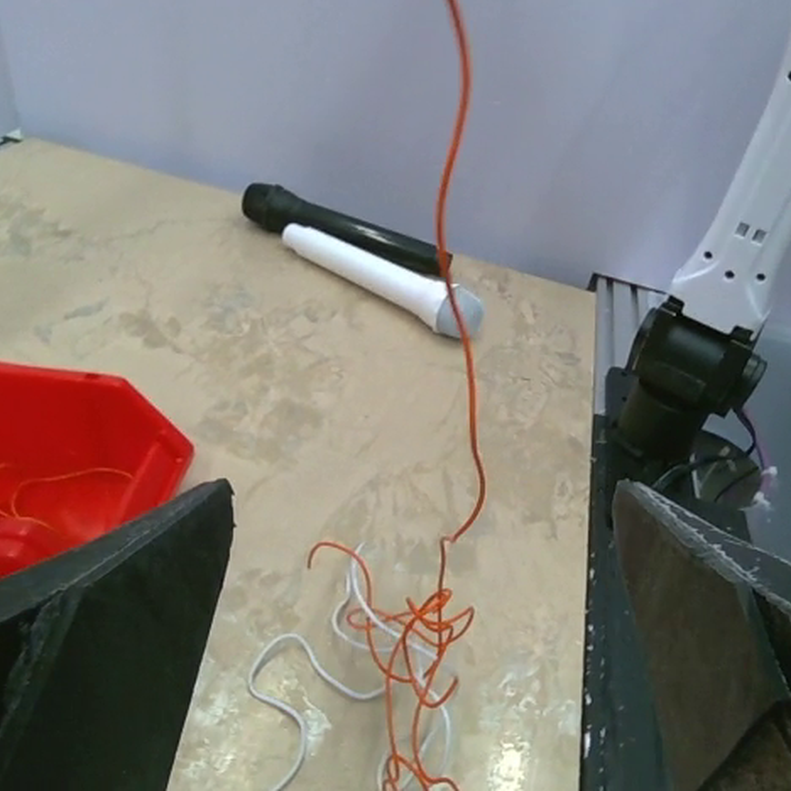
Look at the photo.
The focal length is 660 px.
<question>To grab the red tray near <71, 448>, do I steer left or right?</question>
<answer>From what I can see, left.</answer>
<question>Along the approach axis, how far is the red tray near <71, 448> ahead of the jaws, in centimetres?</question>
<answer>16.6 cm more.</answer>
